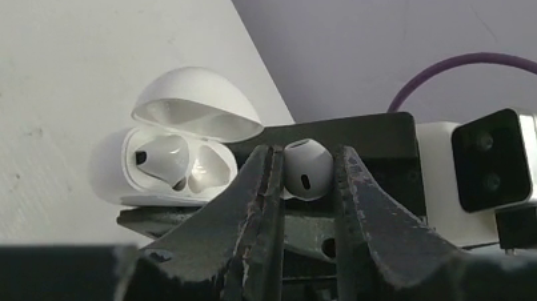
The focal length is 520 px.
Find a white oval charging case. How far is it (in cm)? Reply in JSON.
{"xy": [192, 103], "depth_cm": 15.0}
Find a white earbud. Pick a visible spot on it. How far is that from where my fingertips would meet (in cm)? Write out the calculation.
Where the fingertips would meet: pixel (310, 157), depth ≈ 14.9 cm
White earbud: pixel (307, 159), depth ≈ 14.4 cm
Ahead = object depth − fingertip depth = 14.4 − 14.9 = -0.5 cm
Right of the fingertips ≈ -0.1 cm
Down from the fingertips ≈ 0.0 cm
Straight-line distance = √(ahead² + right² + down²) = √((-0.5)² + (-0.1)² + 0.0²) = 0.5 cm
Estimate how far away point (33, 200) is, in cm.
37.8
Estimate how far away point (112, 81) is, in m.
0.489
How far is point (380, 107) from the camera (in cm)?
78.5
